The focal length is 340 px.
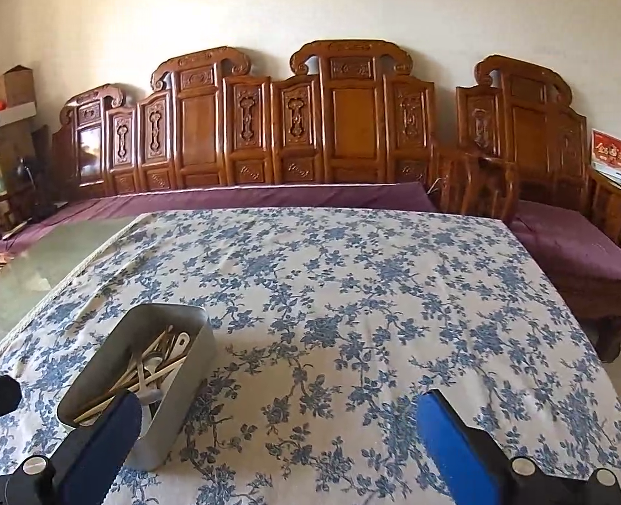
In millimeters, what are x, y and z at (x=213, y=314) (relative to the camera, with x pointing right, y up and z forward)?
(-142, -90, 481)

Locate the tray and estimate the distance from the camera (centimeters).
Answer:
(182,397), 31.2 centimeters

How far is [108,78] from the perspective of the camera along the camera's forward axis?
4.842ft

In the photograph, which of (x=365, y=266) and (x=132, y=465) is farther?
(x=365, y=266)

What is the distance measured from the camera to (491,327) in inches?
17.17

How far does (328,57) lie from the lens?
4.306 ft

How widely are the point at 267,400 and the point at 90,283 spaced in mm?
470

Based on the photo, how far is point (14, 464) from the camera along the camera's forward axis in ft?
0.720

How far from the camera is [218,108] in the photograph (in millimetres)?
1447

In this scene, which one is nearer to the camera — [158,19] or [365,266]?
[365,266]

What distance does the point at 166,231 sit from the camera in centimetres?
77.1

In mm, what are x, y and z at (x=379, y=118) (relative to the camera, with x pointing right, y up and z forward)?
(299, 575, 1359)

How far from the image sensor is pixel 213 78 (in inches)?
55.36

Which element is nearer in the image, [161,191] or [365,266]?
[365,266]

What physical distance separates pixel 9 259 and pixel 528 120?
8.412 feet

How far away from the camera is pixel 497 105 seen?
1250mm

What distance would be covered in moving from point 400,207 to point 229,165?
80.1 cm

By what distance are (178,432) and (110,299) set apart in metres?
0.334
